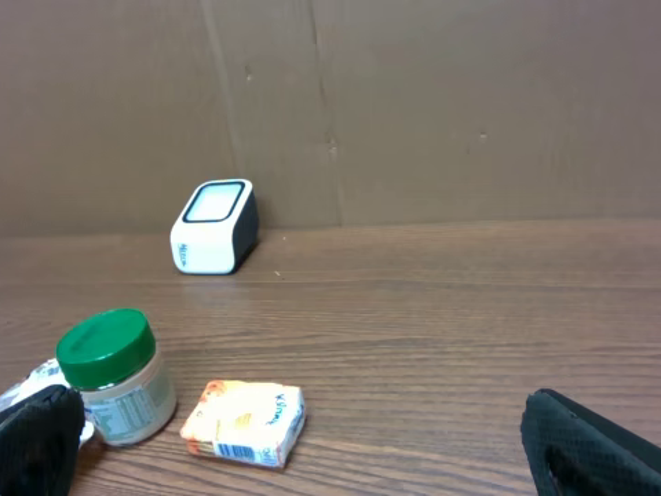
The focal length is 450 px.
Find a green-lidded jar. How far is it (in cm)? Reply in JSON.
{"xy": [109, 356], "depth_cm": 30.4}
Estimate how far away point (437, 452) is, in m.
0.293
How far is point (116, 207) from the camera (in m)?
0.781
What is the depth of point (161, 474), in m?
0.311
